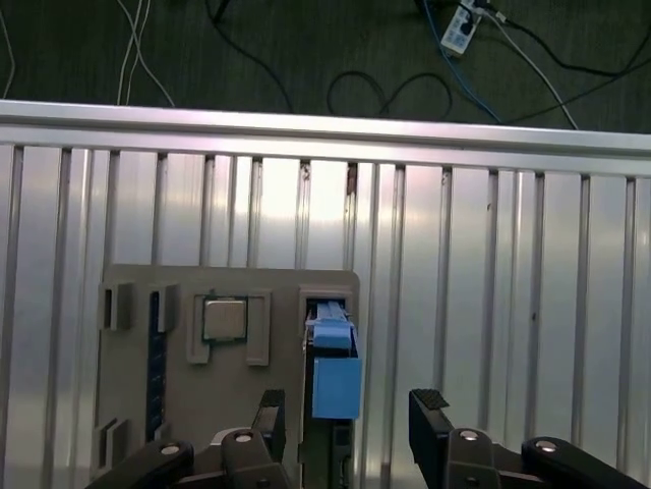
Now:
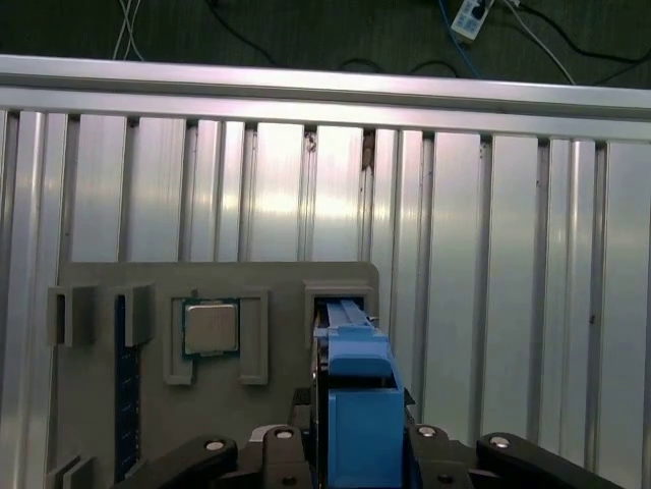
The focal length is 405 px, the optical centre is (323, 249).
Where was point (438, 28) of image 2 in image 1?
[430, 42]
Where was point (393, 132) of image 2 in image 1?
[371, 165]
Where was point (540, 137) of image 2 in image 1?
[491, 168]
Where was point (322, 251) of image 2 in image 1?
[315, 260]
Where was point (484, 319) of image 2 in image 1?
[445, 315]
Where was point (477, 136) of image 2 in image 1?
[440, 168]
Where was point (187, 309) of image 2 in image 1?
[206, 303]
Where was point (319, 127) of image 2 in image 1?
[312, 161]
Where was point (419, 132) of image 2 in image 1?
[392, 165]
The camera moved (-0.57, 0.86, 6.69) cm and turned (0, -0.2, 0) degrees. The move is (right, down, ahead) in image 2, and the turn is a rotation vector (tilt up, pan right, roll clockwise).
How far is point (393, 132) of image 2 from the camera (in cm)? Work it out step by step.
Match in image 1: (371, 165)
Lens distortion: small
Corrected for the turn = (371, 165) rotated by (0, 0.2, 0) degrees = (372, 165)
Shift in y = 165 - 132 = 33 px
Pixels from centre = 165 - 249 = -84 px
Depth = (focal length · move down - pixels from centre · move ahead) / shift = (405 · 0.86 - (-84) · 6.69) / 33 = (348.3 - (-561.96)) / 33 = 910.26 / 33 = 27.6 cm
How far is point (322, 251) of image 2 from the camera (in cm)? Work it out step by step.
Match in image 1: (315, 260)
Lens distortion: small
Corrected for the turn = (315, 260) rotated by (0, 0.2, 0) degrees = (316, 260)
Shift in y = 260 - 251 = 9 px, too small to triangulate
Estimated depth ≈ 27.1 cm
